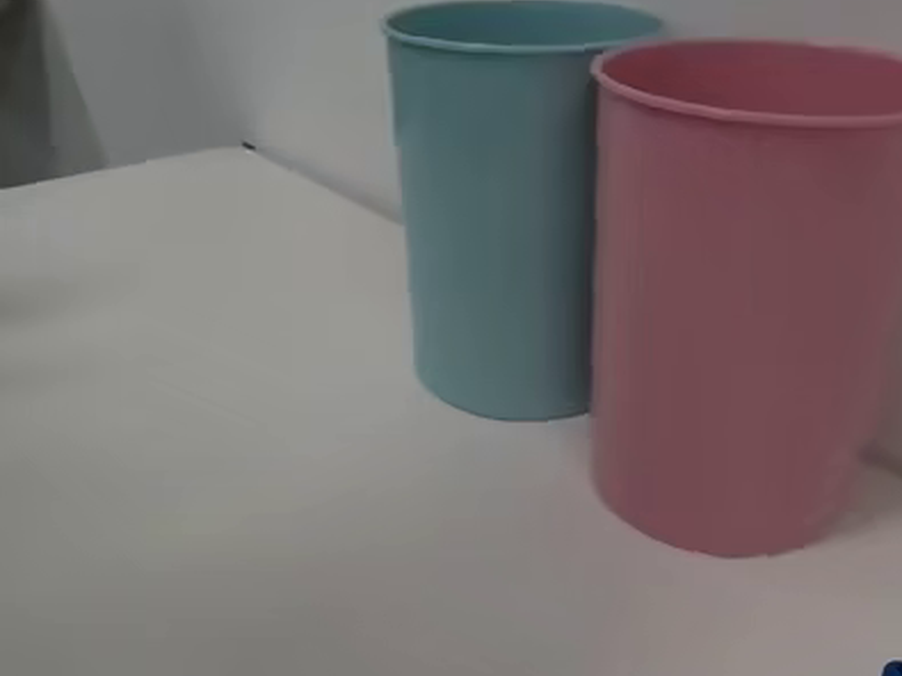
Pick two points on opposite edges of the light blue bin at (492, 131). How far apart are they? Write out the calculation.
Physical span ≈ 26.4 cm
Opposite edges: (521, 3), (521, 419)
Span in pixels = 419 − 3 = 416 px
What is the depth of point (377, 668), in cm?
39.7
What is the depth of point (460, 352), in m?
0.551
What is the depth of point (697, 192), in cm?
36.5
